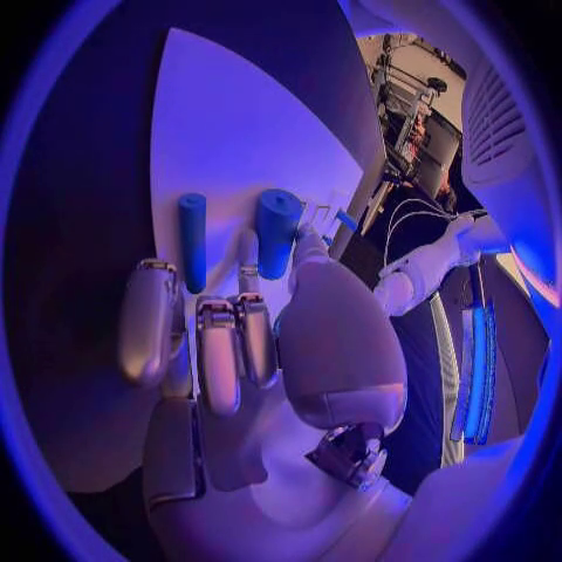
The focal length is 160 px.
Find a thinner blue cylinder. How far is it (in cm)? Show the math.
Position in the image: (192, 240)
Edges: (192, 193), (192, 293)
Size in pixels = 293 − 193 = 100 px
Physical size ≈ 5.0 cm
Depth = focal length × physical size / size in pixels = 160 × 5.0 / 100 = 8.0 cm
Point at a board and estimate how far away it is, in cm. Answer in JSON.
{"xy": [223, 129], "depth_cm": 6.8}
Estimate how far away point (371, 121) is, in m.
0.200
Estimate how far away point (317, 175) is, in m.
0.165
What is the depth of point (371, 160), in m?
0.320
